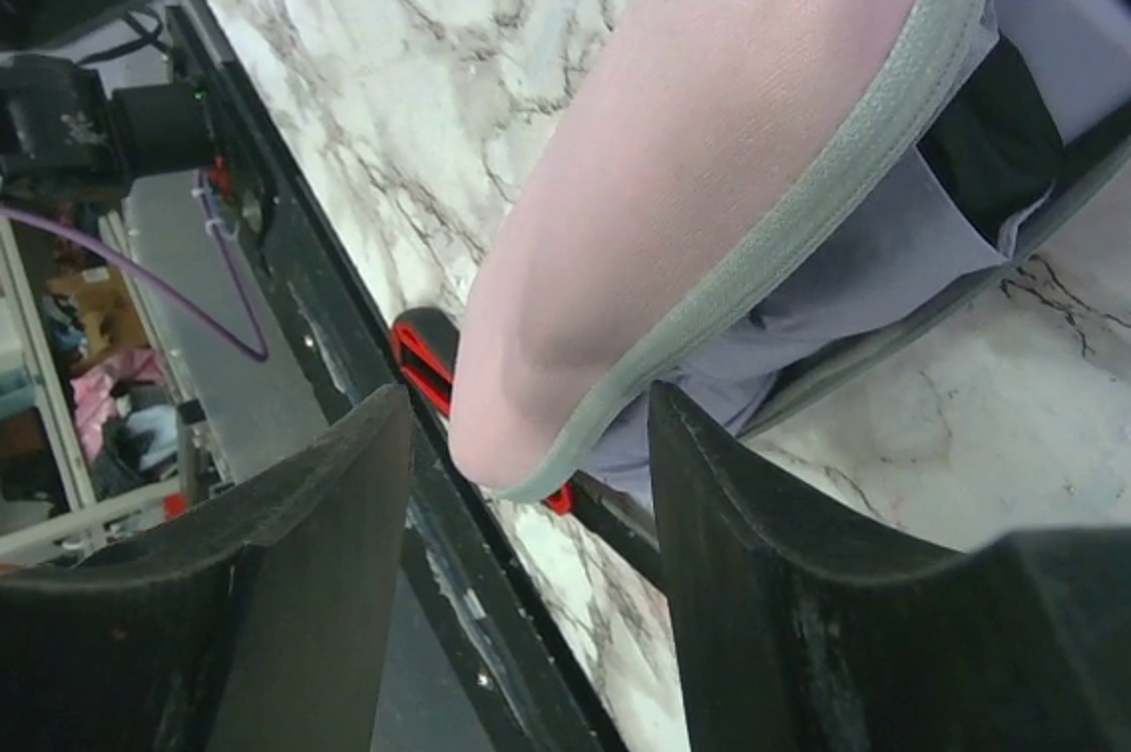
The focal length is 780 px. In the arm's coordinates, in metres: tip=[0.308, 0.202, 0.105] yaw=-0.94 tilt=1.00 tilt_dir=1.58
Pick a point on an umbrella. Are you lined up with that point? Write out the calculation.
Umbrella: pixel (715, 114)
Where the gripper would land, going straight down: (582, 380)
Error right in the image ~ 0.032 m
Error up in the image ~ 0.055 m
Image right, in the arm's axes = (cos(yaw), sin(yaw)) = (cos(-0.94), sin(-0.94)) = (0.590, -0.808)
Image up, in the arm's axes = (-sin(yaw), cos(yaw)) = (0.808, 0.590)
Move = error right * image right + error up * image up = 0.032 * (0.590, -0.808) + 0.055 * (0.808, 0.590) = (0.063, 0.007) m
Target = tip + move = (0.308, 0.202) + (0.063, 0.007) = (0.371, 0.209) m
Length of the move = sqrt(0.063**2 + 0.007**2) = 0.063 m
Lined up (within 0.02 m)? 0.063 >= 0.02, so no
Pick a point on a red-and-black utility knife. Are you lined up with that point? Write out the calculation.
Red-and-black utility knife: pixel (427, 363)
Where the gripper would land, going straight down: (582, 380)
Error right in the image ~ -0.189 m
Error up in the image ~ -0.084 m (measured in the arm's xy plane; from this camera angle, the point appears above the landing spot)
Image right, in the arm's axes = (cos(yaw), sin(yaw)) = (cos(-0.94), sin(-0.94)) = (0.590, -0.808)
Image up, in the arm's axes = (-sin(yaw), cos(yaw)) = (0.808, 0.590)
Move = error right * image right + error up * image up = -0.189 * (0.590, -0.808) + (-0.084) * (0.808, 0.590) = (-0.179, 0.103) m
Target = tip + move = (0.308, 0.202) + (-0.179, 0.103) = (0.129, 0.305) m
Length of the move = sqrt((-0.179)**2 + 0.103**2) = 0.207 m
Lined up (within 0.02 m)? 0.207 >= 0.02, so no
